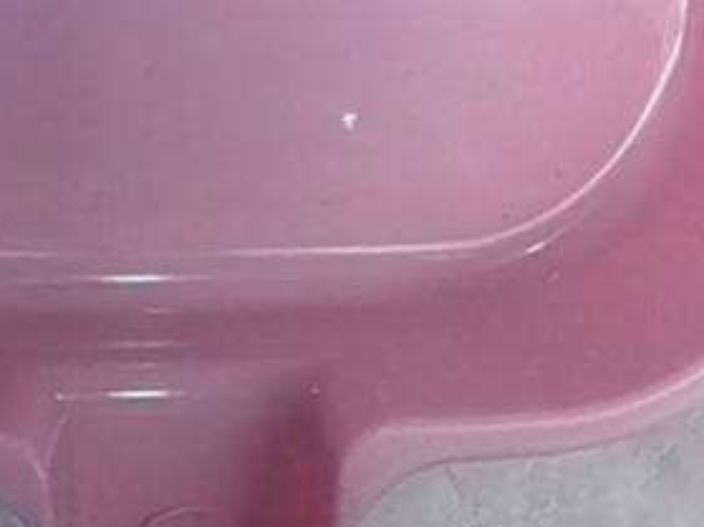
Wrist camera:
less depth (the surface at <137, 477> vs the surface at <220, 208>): The surface at <137, 477>
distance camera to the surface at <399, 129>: 9.8 centimetres
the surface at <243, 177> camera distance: 9.6 centimetres
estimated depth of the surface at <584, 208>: 10.3 centimetres
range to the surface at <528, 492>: 36.7 centimetres
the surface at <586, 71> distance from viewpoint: 10.0 centimetres
